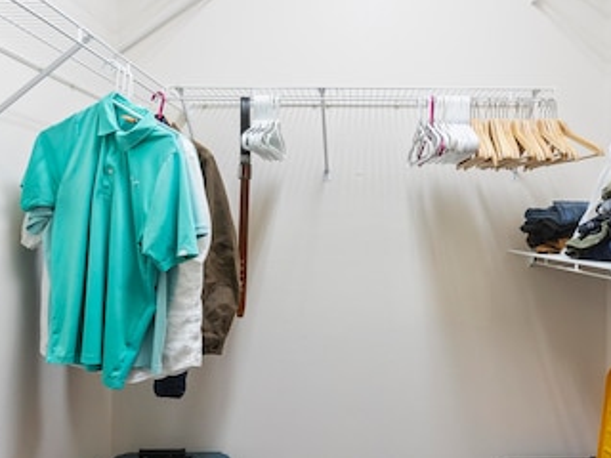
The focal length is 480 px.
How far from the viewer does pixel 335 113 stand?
204 centimetres

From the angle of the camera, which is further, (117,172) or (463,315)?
(463,315)

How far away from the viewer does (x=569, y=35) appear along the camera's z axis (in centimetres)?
193

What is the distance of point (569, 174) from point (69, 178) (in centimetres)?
185

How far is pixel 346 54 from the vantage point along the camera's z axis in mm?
2027

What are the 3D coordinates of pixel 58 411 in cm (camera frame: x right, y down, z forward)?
(-82, 61, 174)

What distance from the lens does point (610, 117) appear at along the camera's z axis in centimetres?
191

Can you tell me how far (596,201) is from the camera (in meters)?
1.48

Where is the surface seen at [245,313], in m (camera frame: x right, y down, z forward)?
(-0.24, 0.35, 2.08)

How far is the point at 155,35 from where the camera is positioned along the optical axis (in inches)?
83.8

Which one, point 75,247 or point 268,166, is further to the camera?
point 268,166

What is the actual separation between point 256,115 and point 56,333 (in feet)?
3.15

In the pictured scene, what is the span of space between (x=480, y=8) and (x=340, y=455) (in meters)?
1.96

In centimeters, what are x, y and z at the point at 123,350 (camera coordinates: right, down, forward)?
(-49, 33, 140)

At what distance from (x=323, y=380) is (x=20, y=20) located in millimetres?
1625

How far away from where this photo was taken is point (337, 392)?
2034 millimetres

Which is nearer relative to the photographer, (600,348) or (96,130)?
(96,130)

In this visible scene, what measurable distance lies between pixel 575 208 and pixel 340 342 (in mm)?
1062

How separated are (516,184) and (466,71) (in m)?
0.52

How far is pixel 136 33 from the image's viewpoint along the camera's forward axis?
2139 mm

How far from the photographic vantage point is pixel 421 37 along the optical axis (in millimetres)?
2000
